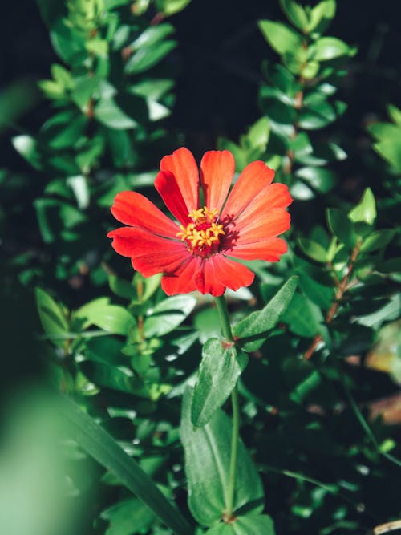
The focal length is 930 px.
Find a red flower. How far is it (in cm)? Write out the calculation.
Position in the image: (204, 223)
Endpoints: (112, 244), (290, 202)
Size in pixels = sqrt((290 - 112)^2 + (244 - 202)^2) = 183 px
Physical size ≈ 6.2 cm
Distance = focal length * physical size / size in pixels = 930 * 6.2 / 183 = 31.5 cm
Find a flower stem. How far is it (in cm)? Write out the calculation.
Position in the image: (235, 412)
Endpoints: (222, 295), (232, 518)
Size in pixels = sqrt((232 - 222)^2 + (518 - 295)^2) = 223 px
Physical size ≈ 7.0 cm
Distance = focal length * physical size / size in pixels = 930 * 7.0 / 223 = 29.2 cm
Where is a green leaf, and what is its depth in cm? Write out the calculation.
Position in the image: (215, 468)
Endpoints: (188, 390), (234, 510)
Size in pixels = sqrt((234 - 188)^2 + (510 - 390)^2) = 129 px
Physical size ≈ 4.6 cm
Distance = focal length * physical size / size in pixels = 930 * 4.6 / 129 = 33.2 cm
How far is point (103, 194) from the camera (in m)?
0.40
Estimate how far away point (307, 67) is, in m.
0.37
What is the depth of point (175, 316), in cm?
33.4
